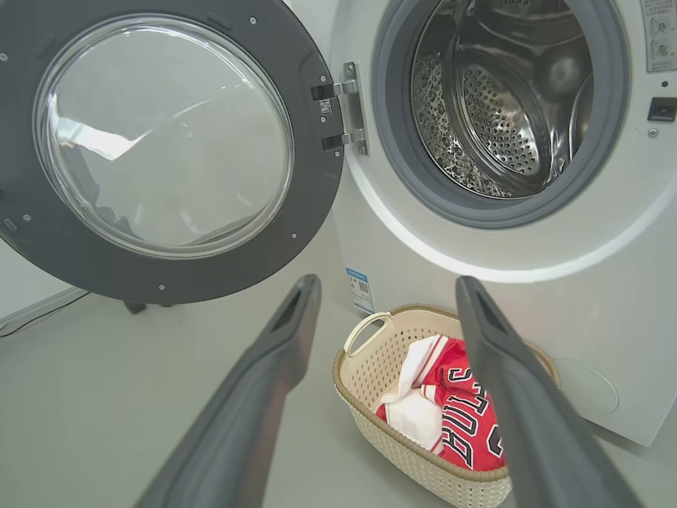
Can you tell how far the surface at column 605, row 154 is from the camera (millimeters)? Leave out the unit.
343
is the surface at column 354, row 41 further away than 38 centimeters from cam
Yep
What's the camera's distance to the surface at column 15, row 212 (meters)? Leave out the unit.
0.416
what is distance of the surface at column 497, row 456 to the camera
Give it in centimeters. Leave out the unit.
40.9
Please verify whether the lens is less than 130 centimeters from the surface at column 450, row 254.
Yep
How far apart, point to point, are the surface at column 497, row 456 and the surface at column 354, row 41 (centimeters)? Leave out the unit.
59.7
